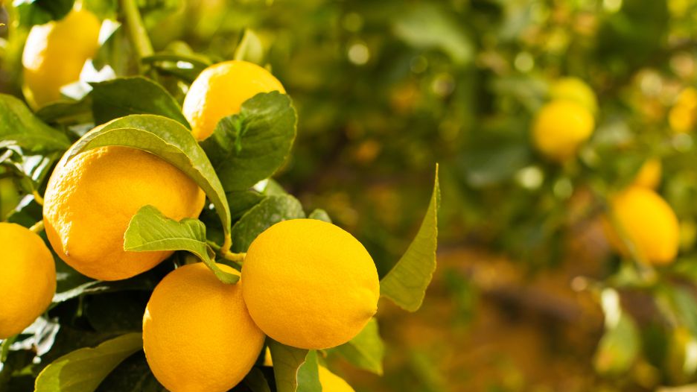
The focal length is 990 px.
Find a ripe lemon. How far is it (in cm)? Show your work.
Pixel: (111, 209)
Endpoints: (48, 237), (182, 173)
Apparent size = √((182 - 48)² + (237 - 173)²) = 148 px
Real size ≈ 7.1 cm
Depth = focal length × real size / apparent size = 990 × 7.1 / 148 = 47.5 cm
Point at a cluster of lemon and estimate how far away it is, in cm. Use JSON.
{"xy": [191, 296], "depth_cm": 46.8}
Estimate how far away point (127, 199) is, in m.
0.466
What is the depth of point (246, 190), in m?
0.524
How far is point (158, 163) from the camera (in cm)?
47.8
